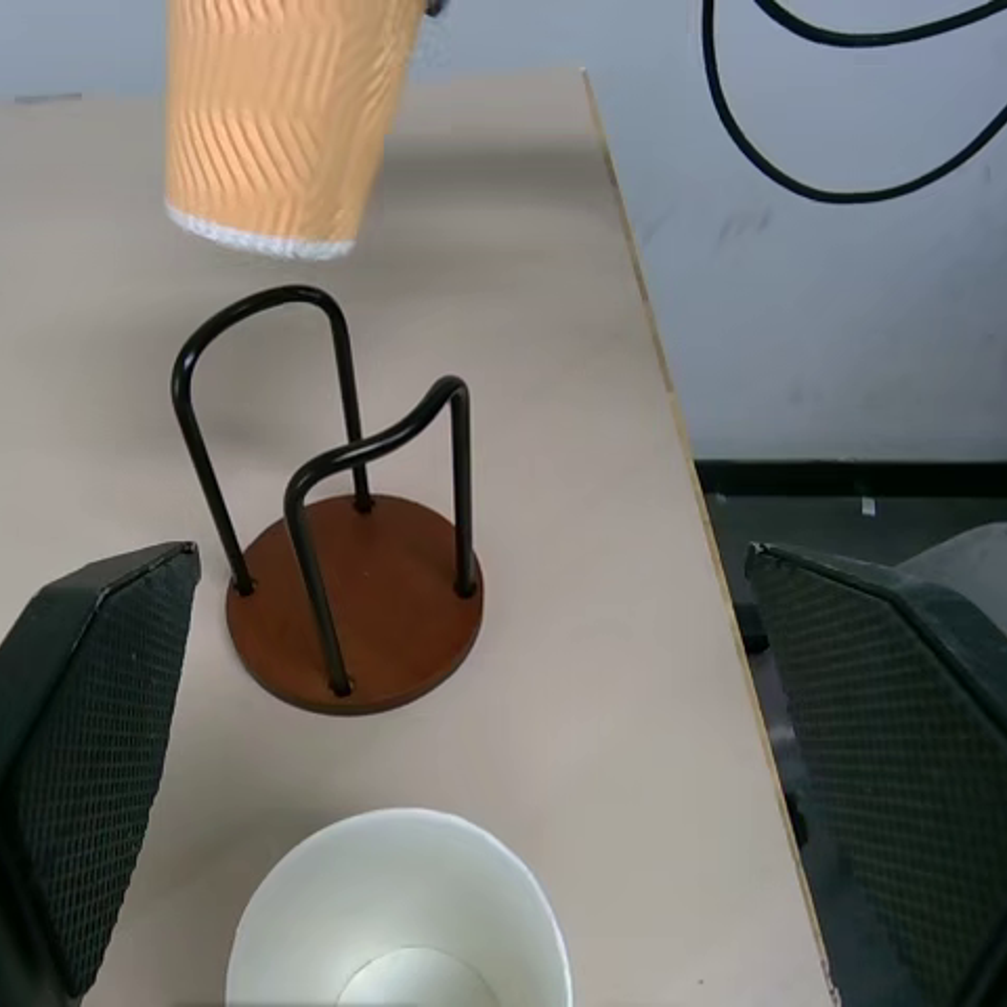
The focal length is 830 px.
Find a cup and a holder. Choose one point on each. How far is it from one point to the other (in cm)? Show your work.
Cup: pixel (395, 907), depth: about 21.8 cm
Holder: pixel (399, 571), depth: about 32.4 cm
Offset across the image: about 8.1 cm
Depth offset = 32.4 - 21.8 = 10.6 cm
Total distance = sqrt(offset across the image^2 + depth offset^2) = sqrt(8.1^2 + 10.6^2) = 13.3 cm
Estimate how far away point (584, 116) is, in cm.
56.7
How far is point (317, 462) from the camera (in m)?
0.224
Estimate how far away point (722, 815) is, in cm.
26.2
